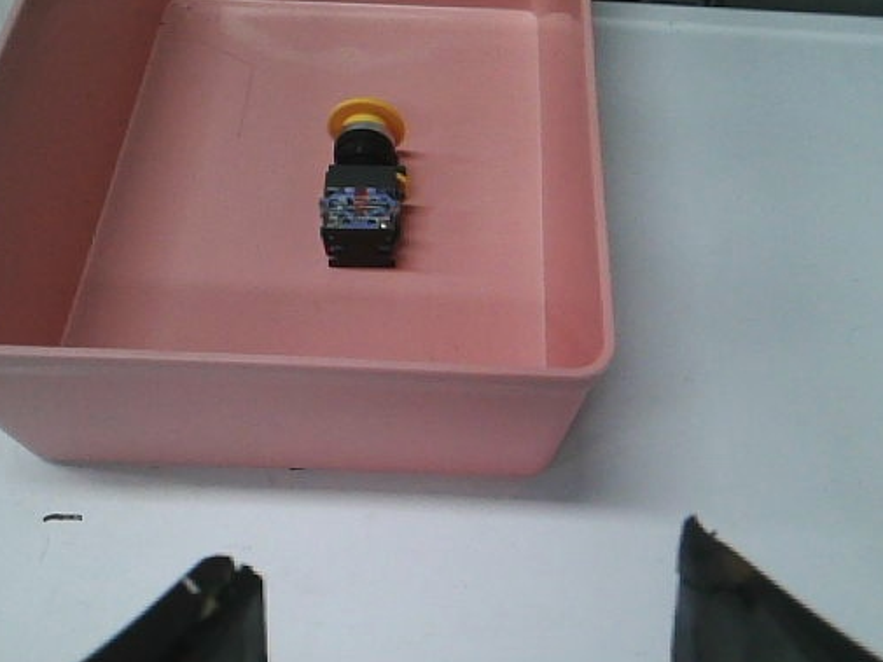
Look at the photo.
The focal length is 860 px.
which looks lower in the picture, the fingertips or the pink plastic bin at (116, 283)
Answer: the fingertips
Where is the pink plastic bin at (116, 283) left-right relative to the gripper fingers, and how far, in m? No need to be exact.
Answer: left by 0.16
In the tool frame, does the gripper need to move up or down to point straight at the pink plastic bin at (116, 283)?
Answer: down
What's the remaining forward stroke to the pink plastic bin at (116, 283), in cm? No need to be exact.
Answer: 29
